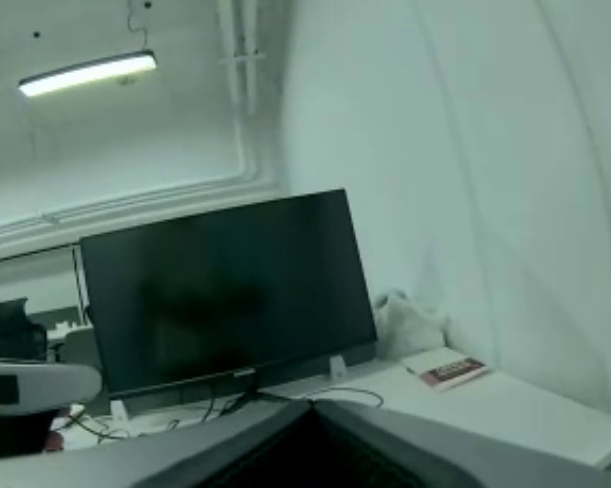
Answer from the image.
Question: distance camera the surface at x=224, y=50
Reply in plain English.
Answer: About 7.4 ft from the camera.

Question: Depth check: is the surface at x=62, y=39 in front of the monitor seen at x=226, y=288 from the camera's point of view?
Answer: no

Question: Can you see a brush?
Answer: no

